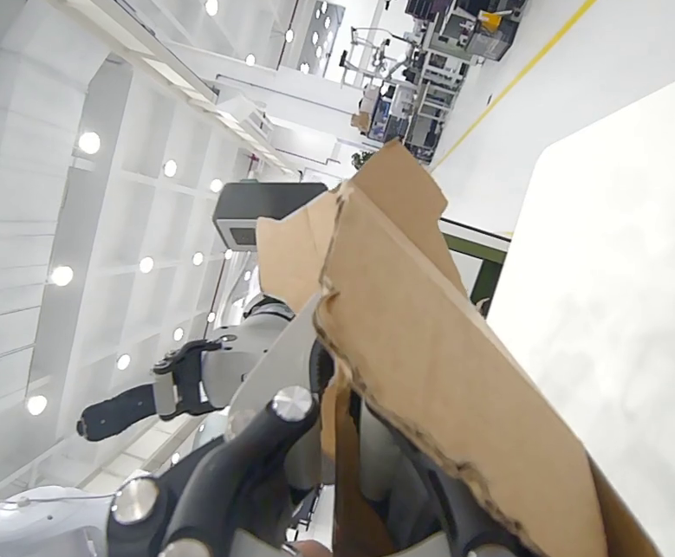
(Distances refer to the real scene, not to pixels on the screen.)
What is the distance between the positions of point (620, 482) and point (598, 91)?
214.7cm

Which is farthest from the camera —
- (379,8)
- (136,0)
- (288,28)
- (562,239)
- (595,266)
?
(288,28)

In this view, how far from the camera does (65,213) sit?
4.858 m

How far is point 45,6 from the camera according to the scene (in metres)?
3.748

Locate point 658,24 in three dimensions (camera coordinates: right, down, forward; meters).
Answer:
(1.286, -1.029, 1.512)

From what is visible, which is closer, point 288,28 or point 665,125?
point 665,125

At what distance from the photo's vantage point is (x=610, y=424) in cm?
31.9

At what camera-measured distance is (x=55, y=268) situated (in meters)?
4.796

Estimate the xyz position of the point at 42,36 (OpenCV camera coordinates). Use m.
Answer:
(-2.778, -2.274, 3.833)

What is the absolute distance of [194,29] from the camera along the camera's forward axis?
5.409 metres

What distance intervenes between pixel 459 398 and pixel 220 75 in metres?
6.659

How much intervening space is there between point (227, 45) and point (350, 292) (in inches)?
277.64

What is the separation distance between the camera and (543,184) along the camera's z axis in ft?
1.938

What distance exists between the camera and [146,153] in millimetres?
5586

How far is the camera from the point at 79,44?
419.3 centimetres

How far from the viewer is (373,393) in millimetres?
68

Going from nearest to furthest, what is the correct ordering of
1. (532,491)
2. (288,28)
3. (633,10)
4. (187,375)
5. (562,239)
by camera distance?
(532,491) < (187,375) < (562,239) < (633,10) < (288,28)

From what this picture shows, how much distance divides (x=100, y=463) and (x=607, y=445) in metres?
6.678

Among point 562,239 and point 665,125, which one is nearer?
point 665,125

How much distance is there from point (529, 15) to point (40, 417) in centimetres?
678.1

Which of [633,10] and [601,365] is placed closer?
[601,365]

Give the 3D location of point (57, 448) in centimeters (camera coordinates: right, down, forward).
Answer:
(-347.1, 208.9, 505.4)
